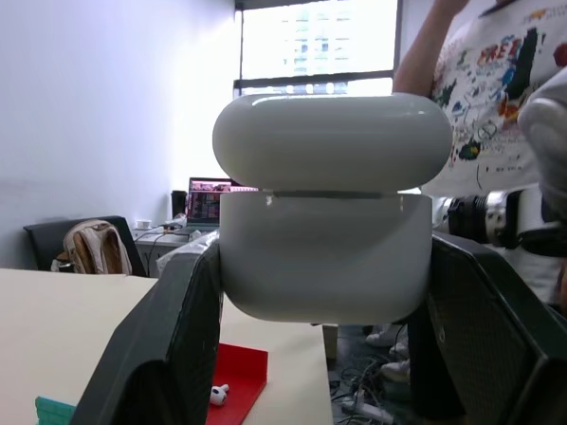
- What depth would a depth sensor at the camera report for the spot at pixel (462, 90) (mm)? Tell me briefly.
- It's about 734 millimetres away.
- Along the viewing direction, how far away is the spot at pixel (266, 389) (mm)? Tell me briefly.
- 397 millimetres from the camera.
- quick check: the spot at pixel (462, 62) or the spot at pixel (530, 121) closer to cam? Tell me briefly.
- It looks like the spot at pixel (530, 121) is nearer.
